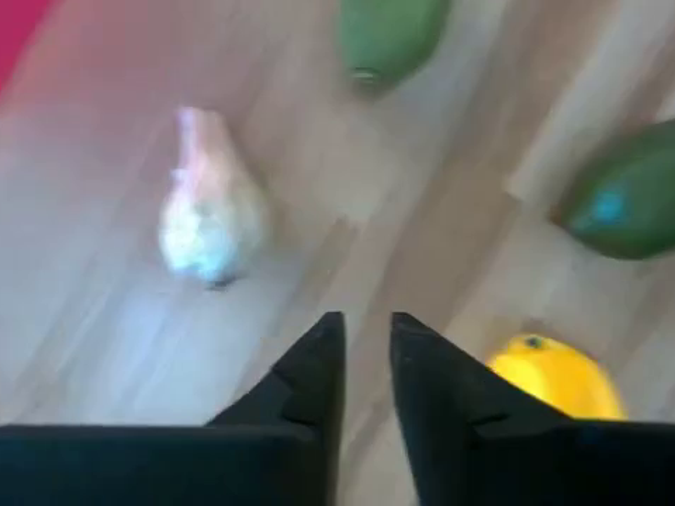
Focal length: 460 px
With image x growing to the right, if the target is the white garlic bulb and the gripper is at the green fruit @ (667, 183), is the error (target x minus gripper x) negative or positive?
Negative.

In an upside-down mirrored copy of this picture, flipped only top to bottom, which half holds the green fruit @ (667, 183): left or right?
Right.

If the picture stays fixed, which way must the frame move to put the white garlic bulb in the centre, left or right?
Left.

